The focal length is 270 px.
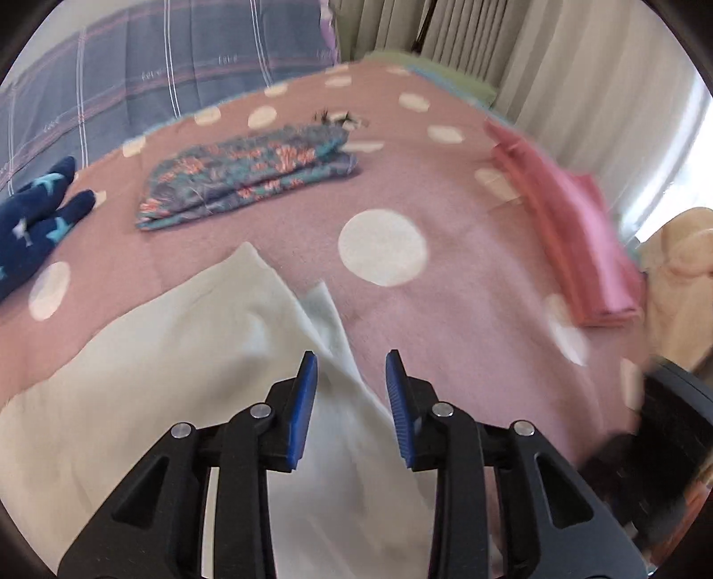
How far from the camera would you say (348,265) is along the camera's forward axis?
0.645 ft

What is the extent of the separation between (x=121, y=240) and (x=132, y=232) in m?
0.014

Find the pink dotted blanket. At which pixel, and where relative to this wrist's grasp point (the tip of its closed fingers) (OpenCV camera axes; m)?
(468, 312), offset (0.083, -0.018, 0.054)

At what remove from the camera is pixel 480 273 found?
0.656 ft

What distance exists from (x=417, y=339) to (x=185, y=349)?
0.488ft

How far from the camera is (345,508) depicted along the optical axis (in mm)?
110

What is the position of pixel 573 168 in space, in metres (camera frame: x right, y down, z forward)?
(0.781, -0.429, 0.667)

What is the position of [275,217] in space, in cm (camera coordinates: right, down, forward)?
(-6.4, -6.0, 21.5)

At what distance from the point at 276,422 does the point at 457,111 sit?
0.650m

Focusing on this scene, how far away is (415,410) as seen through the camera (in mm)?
79

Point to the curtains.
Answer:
(557,67)

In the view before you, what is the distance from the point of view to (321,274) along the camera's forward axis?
0.191 meters

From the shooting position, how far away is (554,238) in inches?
8.75

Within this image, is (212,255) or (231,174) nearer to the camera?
(212,255)

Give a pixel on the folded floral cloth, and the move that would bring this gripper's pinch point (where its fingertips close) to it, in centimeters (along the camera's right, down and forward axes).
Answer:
(250, 174), offset (-9.1, -13.7, 8.6)

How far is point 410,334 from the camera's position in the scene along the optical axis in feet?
0.571

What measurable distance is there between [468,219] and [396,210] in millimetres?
68

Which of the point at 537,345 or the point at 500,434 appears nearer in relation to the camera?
the point at 500,434

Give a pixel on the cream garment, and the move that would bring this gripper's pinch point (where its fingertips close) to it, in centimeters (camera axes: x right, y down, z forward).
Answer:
(156,356), offset (-12.5, 0.8, 0.8)

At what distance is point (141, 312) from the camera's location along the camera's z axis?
0.499ft

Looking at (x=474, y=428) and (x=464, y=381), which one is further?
(x=464, y=381)
